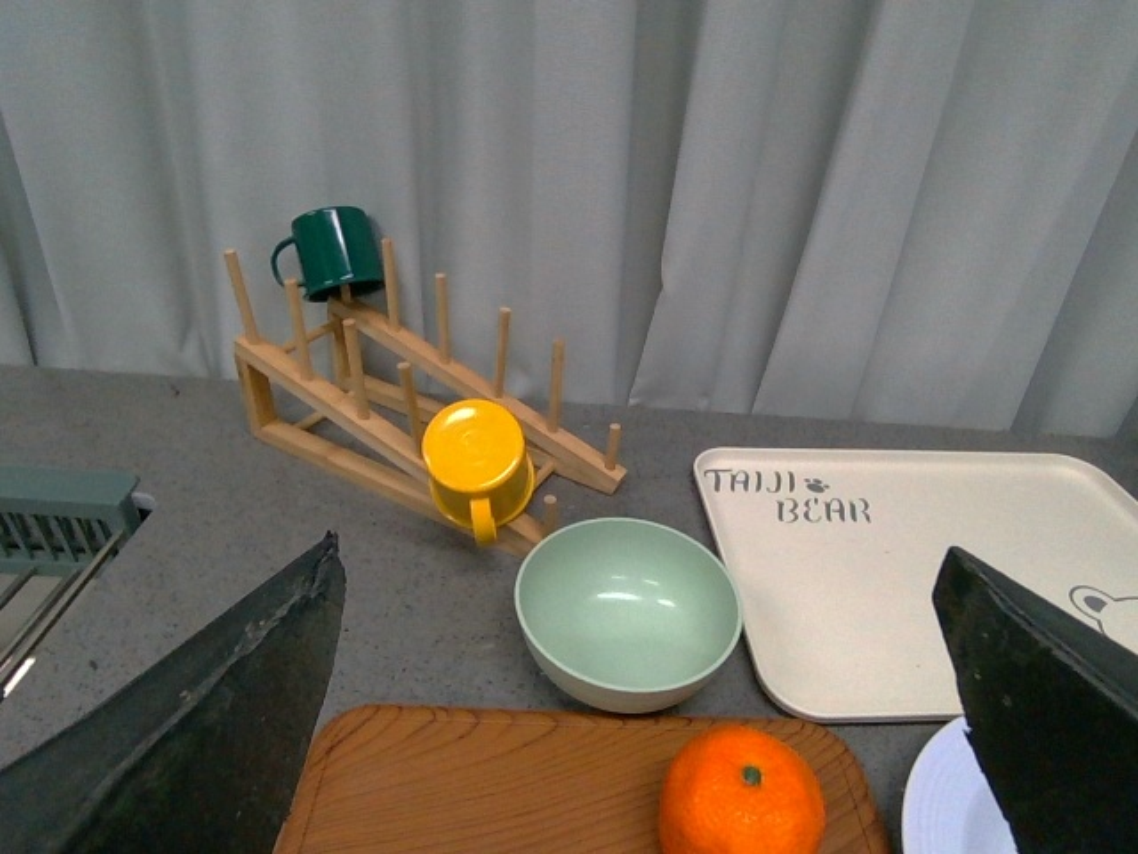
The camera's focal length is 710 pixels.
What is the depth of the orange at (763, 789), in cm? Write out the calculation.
Physical span ≈ 7.1 cm
Edges: (662, 789), (822, 789)
Span in the image = 822 − 662 = 160 px
Depth = focal length × physical span ÷ span in the image = 710 × 7.1 ÷ 160 = 31.5 cm
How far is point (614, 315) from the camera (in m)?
0.666
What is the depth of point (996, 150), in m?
0.587
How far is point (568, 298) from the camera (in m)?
0.655
